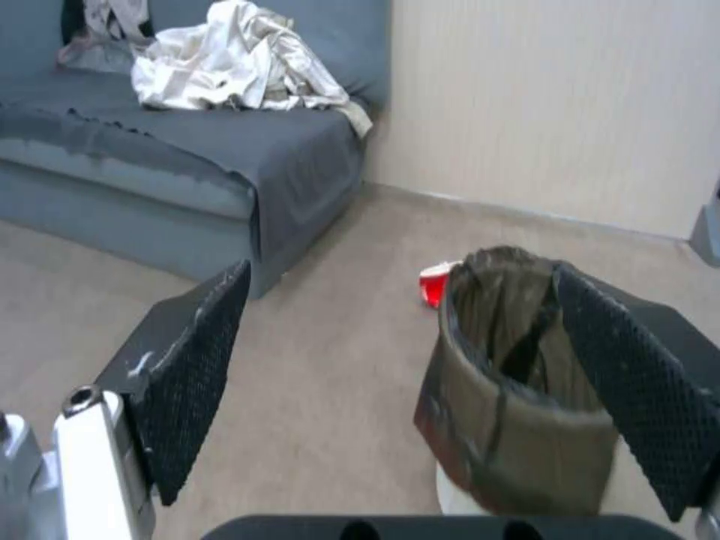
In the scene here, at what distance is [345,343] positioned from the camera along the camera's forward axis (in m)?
0.829

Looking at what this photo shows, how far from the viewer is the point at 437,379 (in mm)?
486

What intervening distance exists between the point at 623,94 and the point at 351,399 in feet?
3.815

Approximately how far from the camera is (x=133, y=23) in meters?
1.427

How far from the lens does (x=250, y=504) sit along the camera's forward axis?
0.548 metres

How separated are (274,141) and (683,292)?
1160mm

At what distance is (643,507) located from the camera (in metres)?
0.575

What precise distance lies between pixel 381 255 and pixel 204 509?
714mm

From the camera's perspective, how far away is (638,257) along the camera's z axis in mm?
1184

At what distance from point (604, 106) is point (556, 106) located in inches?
5.65

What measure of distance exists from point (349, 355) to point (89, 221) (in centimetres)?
79.7

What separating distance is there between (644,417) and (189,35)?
137.6 centimetres

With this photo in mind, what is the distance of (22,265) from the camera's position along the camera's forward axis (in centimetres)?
98.1

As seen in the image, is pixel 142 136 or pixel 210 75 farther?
pixel 210 75

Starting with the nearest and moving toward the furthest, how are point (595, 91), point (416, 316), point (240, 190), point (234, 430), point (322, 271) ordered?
1. point (234, 430)
2. point (240, 190)
3. point (416, 316)
4. point (322, 271)
5. point (595, 91)

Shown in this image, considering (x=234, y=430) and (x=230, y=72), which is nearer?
(x=234, y=430)

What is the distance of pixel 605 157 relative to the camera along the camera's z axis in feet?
4.136

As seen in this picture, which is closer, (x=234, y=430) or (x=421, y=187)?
(x=234, y=430)

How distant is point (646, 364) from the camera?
85 mm

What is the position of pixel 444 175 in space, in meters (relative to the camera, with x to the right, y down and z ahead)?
(0.329, -0.292, 1.435)

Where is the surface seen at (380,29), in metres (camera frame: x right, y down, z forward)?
(0.072, -0.627, 1.250)

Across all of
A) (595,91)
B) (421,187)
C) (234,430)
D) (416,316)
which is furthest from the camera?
(421,187)

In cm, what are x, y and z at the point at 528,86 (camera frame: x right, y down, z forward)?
(57.4, -48.5, 125.3)
